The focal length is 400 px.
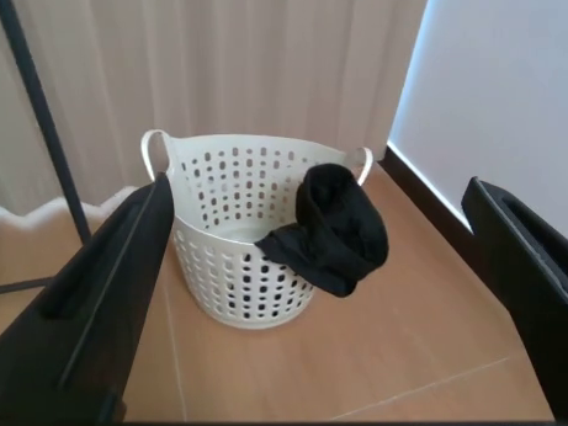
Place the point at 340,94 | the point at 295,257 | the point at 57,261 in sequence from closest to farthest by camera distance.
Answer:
the point at 295,257
the point at 57,261
the point at 340,94

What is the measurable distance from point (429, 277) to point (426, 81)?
0.593 m

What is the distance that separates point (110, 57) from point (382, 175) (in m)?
0.964

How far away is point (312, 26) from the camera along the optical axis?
1092mm

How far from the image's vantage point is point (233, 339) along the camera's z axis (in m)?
0.919

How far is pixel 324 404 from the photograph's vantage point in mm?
817

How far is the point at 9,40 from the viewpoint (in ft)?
1.824

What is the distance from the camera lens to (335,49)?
1158 millimetres

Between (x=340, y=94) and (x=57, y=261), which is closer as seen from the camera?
(x=57, y=261)

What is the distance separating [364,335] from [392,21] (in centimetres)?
88.2

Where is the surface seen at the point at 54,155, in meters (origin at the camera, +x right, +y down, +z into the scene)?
(-0.390, -0.098, 0.684)

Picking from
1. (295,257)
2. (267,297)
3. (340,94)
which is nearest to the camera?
(295,257)

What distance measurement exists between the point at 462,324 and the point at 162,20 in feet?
3.459

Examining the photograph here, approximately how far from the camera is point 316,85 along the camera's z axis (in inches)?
47.97

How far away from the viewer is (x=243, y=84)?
1145 millimetres

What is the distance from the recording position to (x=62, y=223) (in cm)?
117.5

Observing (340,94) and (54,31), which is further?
(340,94)

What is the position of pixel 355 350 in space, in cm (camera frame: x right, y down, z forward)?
(16.6, 31.6, 91.4)

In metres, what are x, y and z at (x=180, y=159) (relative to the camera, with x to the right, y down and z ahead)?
(-0.237, -0.123, 0.926)

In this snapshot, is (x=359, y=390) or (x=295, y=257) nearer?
(x=295, y=257)

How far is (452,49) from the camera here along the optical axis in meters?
1.082

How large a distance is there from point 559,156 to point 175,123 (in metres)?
0.969

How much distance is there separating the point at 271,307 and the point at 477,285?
0.606 m
